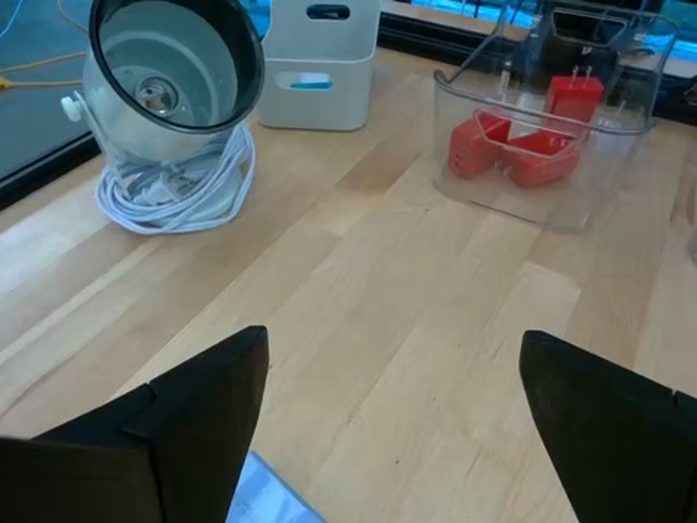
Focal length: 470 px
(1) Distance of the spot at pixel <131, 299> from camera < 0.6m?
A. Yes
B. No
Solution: A. Yes
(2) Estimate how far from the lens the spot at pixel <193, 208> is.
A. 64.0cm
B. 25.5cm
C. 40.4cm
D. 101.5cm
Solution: C. 40.4cm
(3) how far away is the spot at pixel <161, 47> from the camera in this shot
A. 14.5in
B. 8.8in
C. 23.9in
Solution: A. 14.5in
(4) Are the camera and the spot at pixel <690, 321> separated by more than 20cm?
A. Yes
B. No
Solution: A. Yes
